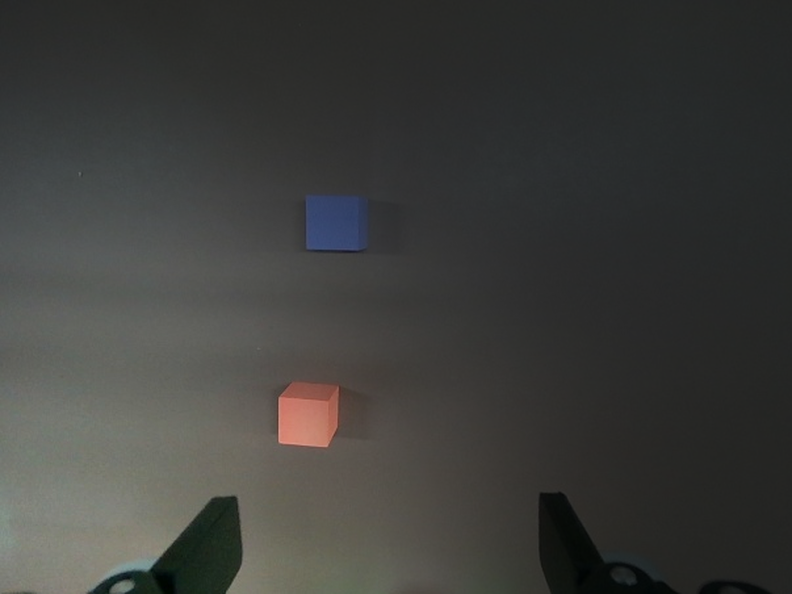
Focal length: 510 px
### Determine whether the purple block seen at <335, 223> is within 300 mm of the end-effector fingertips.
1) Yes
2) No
2

